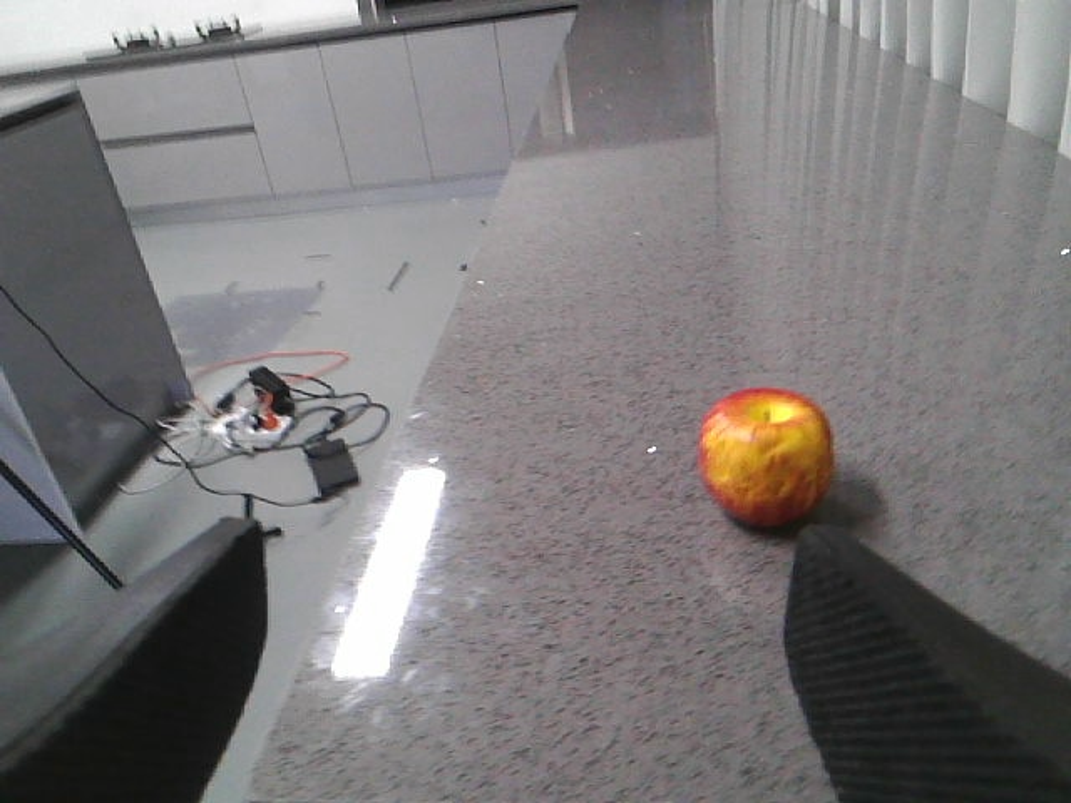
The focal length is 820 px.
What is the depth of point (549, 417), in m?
0.601
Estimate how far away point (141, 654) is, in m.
0.089
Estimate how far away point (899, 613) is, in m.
0.094
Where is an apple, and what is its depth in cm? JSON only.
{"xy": [763, 435], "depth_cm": 43.6}
